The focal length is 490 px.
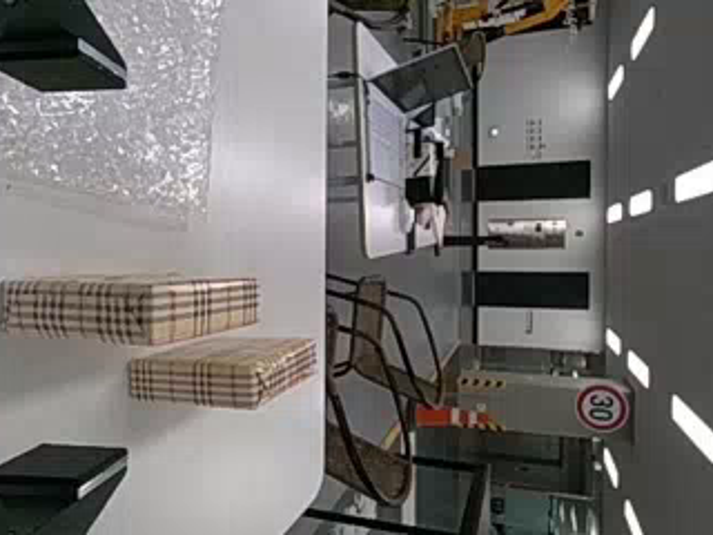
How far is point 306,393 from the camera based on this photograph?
0.645m

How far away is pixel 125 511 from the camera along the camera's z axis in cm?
34.9

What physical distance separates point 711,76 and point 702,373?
271.3cm

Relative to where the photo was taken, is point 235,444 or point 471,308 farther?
point 471,308

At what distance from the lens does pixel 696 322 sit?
454.7 centimetres

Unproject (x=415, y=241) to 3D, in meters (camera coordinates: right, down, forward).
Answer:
(0.220, -0.096, 1.804)

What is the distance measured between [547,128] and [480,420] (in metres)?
5.451

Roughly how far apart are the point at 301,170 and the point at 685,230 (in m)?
5.510

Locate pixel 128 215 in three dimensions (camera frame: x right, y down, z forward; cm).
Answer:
(-16.6, -3.8, 35.1)

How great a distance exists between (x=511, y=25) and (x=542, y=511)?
27.166 ft

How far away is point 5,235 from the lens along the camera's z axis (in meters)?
0.268

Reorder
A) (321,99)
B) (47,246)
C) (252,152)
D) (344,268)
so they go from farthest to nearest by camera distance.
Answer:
(344,268) → (321,99) → (252,152) → (47,246)

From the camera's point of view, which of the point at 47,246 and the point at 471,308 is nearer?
the point at 47,246

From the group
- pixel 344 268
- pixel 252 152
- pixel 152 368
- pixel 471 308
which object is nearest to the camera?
pixel 152 368

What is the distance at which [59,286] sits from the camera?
0.250m

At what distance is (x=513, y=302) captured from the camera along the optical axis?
8311 mm

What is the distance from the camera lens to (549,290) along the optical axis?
8.134m

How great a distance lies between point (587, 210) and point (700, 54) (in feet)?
11.574

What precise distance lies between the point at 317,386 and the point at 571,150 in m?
8.365

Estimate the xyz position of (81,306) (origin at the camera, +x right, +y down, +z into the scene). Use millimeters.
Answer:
(-138, 20, 243)

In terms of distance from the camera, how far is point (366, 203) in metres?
1.227

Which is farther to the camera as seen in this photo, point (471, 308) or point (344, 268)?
point (471, 308)

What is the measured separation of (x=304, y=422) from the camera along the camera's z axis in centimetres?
64.0
